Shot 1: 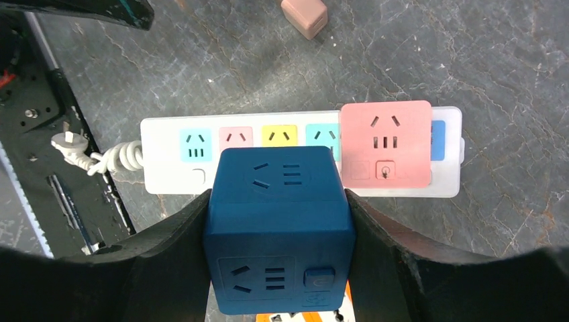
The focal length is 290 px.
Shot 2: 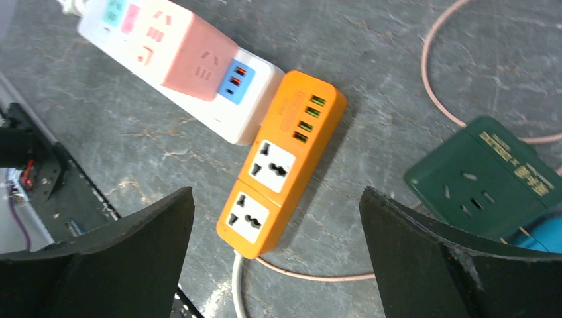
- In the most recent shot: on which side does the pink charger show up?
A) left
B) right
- A
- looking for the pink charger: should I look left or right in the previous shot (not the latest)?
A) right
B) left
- A
